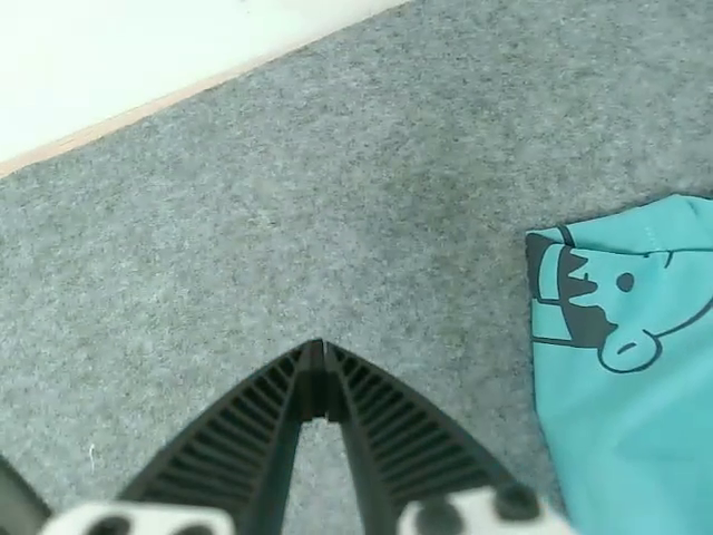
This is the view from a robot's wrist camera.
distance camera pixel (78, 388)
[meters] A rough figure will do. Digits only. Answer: 0.29
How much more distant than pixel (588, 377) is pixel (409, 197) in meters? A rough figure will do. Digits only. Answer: 0.04
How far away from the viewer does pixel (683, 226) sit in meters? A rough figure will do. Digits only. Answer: 0.26
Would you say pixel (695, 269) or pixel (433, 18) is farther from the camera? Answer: pixel (433, 18)
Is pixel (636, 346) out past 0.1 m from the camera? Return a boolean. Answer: True
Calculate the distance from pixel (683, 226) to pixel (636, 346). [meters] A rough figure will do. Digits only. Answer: 0.07
